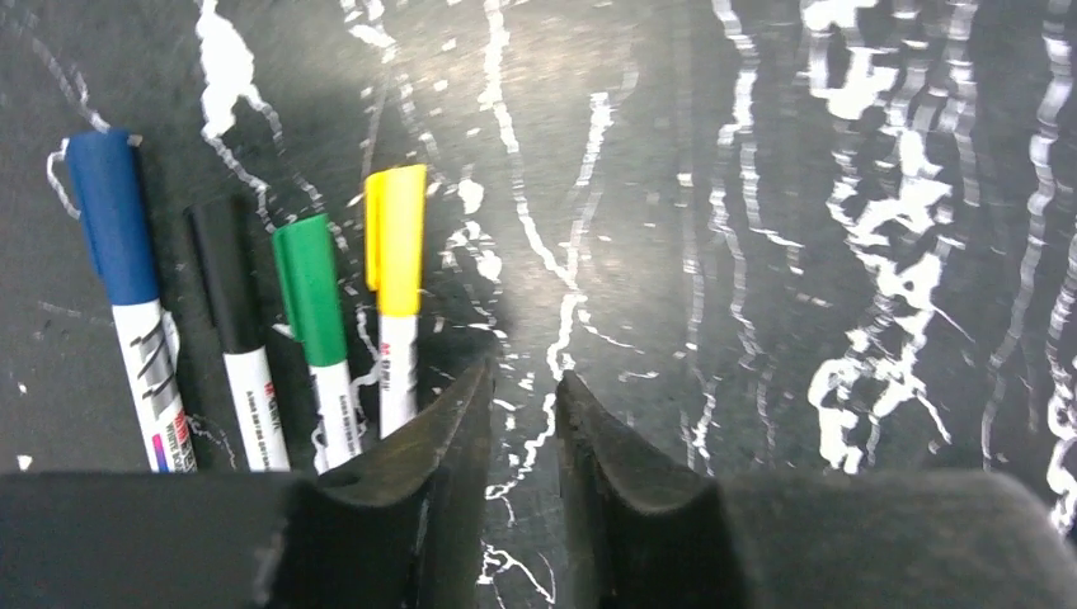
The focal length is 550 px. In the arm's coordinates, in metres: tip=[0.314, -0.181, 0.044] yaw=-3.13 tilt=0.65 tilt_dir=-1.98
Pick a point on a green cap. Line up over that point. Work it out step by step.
Green cap: at (304, 267)
Going straight down, the gripper lands at: (497, 344)
Gap right in the image ~ -0.054 m
Gap up in the image ~ 0.031 m
Image right, in the arm's axes = (cos(yaw), sin(yaw)) = (cos(-3.13), sin(-3.13)) = (-1.000, -0.012)
Image up, in the arm's axes = (-sin(yaw), cos(yaw)) = (0.012, -1.000)
Move = gap right * image right + gap up * image up = -0.054 * (-1.000, -0.012) + 0.031 * (0.012, -1.000) = (0.054, -0.030) m
New position = tip + move = (0.314, -0.181) + (0.054, -0.030) = (0.368, -0.211) m
Length of the move = sqrt(0.054**2 + (-0.030)**2) = 0.062 m
Lined up before moving (within 0.02 m)? 0.062 >= 0.02, so no
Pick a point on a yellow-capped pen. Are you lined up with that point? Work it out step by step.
Yellow-capped pen: at (394, 187)
Going straight down, the gripper lands at: (497, 344)
Gap right in the image ~ -0.029 m
Gap up in the image ~ 0.050 m
Image right, in the arm's axes = (cos(yaw), sin(yaw)) = (cos(-3.13), sin(-3.13)) = (-1.000, -0.012)
Image up, in the arm's axes = (-sin(yaw), cos(yaw)) = (0.012, -1.000)
Move = gap right * image right + gap up * image up = -0.029 * (-1.000, -0.012) + 0.050 * (0.012, -1.000) = (0.030, -0.050) m
New position = tip + move = (0.314, -0.181) + (0.030, -0.050) = (0.344, -0.231) m
Length of the move = sqrt(0.030**2 + (-0.050)**2) = 0.058 m
Lined up (within 0.02 m)? 0.058 >= 0.02, so no
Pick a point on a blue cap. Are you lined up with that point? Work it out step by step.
Blue cap: at (99, 151)
Going straight down, the gripper lands at: (497, 344)
Gap right in the image ~ -0.094 m
Gap up in the image ~ 0.060 m
Image right, in the arm's axes = (cos(yaw), sin(yaw)) = (cos(-3.13), sin(-3.13)) = (-1.000, -0.012)
Image up, in the arm's axes = (-sin(yaw), cos(yaw)) = (0.012, -1.000)
Move = gap right * image right + gap up * image up = -0.094 * (-1.000, -0.012) + 0.060 * (0.012, -1.000) = (0.095, -0.059) m
New position = tip + move = (0.314, -0.181) + (0.095, -0.059) = (0.409, -0.240) m
Length of the move = sqrt(0.095**2 + (-0.059)**2) = 0.112 m
Lined up (within 0.02 m)? 0.112 >= 0.02, so no
